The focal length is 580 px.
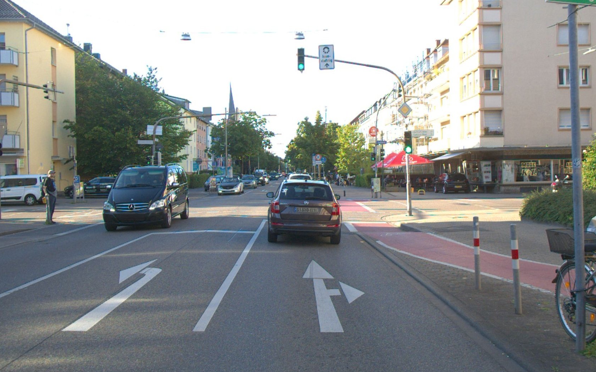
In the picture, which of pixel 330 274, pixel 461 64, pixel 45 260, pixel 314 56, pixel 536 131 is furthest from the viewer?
pixel 461 64

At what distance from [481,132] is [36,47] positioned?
3253 cm

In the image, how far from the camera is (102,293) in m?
7.62

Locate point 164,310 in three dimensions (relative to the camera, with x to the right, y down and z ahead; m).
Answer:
(-1.51, 1.34, 6.59)

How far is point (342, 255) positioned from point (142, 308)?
5.55 metres

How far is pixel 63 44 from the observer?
47.4 meters

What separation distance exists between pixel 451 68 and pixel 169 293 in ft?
137

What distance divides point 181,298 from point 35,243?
9177 millimetres

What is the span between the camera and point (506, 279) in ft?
26.6

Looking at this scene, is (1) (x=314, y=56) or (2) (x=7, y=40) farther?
(2) (x=7, y=40)

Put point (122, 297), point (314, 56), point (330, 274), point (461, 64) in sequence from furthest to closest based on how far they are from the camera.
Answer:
1. point (461, 64)
2. point (314, 56)
3. point (330, 274)
4. point (122, 297)

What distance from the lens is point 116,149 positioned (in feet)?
148

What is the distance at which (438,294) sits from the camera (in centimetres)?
758

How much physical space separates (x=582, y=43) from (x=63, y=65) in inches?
1568

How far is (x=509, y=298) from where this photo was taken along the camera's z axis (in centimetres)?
696

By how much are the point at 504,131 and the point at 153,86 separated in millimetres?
27091

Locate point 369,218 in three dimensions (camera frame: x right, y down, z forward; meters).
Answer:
(2.59, 1.14, 20.87)

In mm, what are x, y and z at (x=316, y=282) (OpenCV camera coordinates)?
(276, 1341, 8391)

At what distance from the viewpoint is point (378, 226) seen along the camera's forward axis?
1843cm

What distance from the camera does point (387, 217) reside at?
70.9ft

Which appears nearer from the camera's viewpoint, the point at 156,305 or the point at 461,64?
the point at 156,305

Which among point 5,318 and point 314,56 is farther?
point 314,56

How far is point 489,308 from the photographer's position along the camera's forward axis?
21.5 feet
